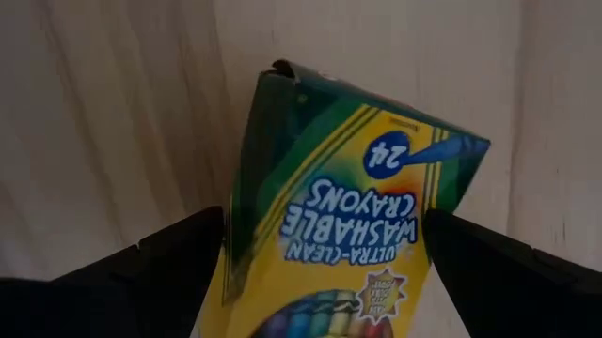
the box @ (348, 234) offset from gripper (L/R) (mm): right by 3
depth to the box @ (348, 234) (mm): 89
